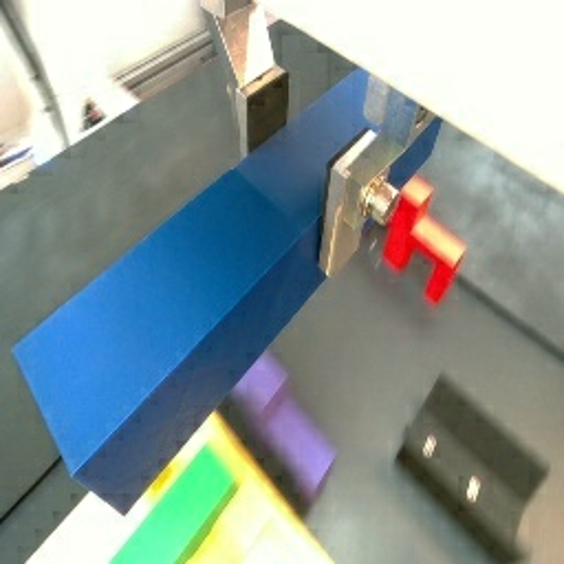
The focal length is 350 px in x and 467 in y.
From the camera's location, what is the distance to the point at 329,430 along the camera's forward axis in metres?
0.400

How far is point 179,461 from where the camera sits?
0.330 metres

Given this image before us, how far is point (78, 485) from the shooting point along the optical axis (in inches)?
14.49

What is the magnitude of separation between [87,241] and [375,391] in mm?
366

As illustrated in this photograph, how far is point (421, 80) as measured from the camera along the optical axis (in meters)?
0.068

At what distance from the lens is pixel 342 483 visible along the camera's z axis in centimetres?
37.2

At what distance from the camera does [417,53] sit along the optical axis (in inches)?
2.61

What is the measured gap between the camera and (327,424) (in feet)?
1.323

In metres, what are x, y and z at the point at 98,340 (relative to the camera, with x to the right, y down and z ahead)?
(-0.055, 0.013, 0.106)

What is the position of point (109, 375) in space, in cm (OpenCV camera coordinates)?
(-4.9, 2.0, 10.1)

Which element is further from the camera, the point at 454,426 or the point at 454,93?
the point at 454,426

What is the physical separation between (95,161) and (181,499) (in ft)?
0.968

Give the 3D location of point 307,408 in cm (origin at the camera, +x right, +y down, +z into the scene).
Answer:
(3.8, 11.1, 41.3)

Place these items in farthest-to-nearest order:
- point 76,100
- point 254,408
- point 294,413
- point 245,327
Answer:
point 76,100, point 294,413, point 254,408, point 245,327

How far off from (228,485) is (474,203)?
43.6 cm

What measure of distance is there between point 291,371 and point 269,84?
0.327 m

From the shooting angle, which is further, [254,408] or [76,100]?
[76,100]

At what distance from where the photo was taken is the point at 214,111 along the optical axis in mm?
479

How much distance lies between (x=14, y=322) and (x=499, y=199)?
601 millimetres

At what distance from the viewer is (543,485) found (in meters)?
0.372

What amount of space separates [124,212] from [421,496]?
415mm

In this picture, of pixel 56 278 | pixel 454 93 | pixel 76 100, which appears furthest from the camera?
pixel 76 100

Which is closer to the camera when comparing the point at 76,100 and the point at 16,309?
the point at 16,309
